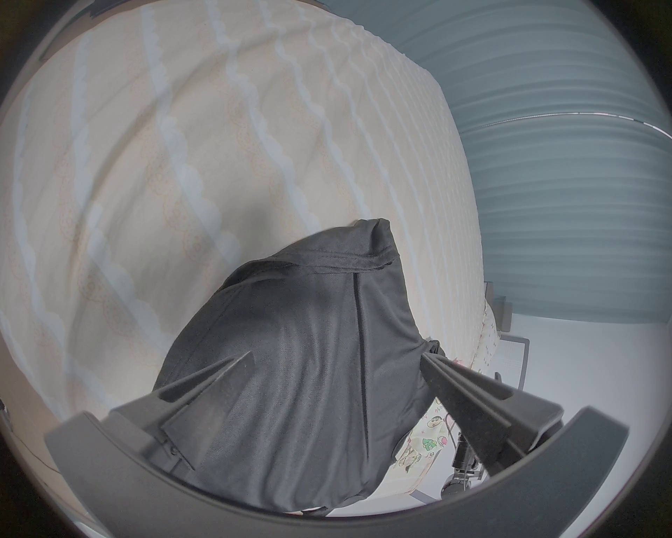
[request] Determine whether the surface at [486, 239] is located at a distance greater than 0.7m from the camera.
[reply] yes
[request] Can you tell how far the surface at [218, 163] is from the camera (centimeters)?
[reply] approximately 10.9cm
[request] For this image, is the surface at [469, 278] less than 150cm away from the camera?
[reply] yes
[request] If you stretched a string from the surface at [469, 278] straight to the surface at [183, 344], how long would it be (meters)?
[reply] approximately 0.896m
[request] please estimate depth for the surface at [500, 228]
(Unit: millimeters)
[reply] approximately 1069mm
